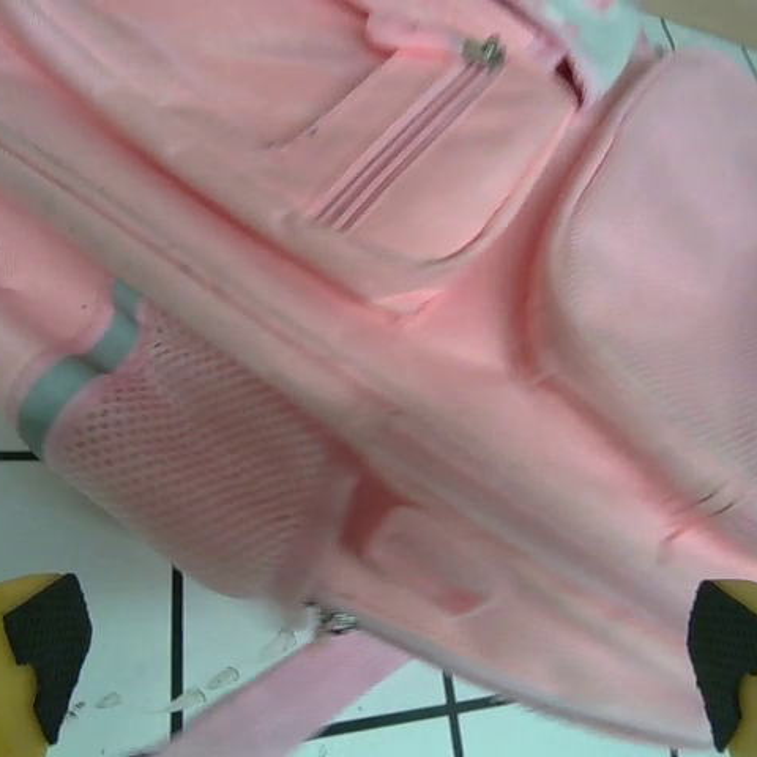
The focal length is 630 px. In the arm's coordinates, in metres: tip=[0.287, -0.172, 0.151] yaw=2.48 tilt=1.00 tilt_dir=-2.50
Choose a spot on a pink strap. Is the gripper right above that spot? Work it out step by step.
Pink strap: at (287, 702)
Spot straight below the gripper: (221, 662)
Offset right in the image ≈ 0.023 m
Offset up in the image ≈ -0.012 m
Image right, in the arm's axes = (cos(yaw), sin(yaw)) = (cos(2.48), sin(2.48)) = (-0.789, 0.614)
Image up, in the arm's axes = (-sin(yaw), cos(yaw)) = (-0.614, -0.789)
Move = offset right × image right + offset up × image up = 0.023 × (-0.789, 0.614) + (-0.012) × (-0.614, -0.789) = (-0.011, 0.024) m
Target = tip + move = (0.287, -0.172) + (-0.011, 0.024) = (0.276, -0.148) m
Distance to move = √((-0.011)² + 0.024²) = 0.026 m
Lined up (within 0.02 m)? 0.026 ≥ 0.02, so no
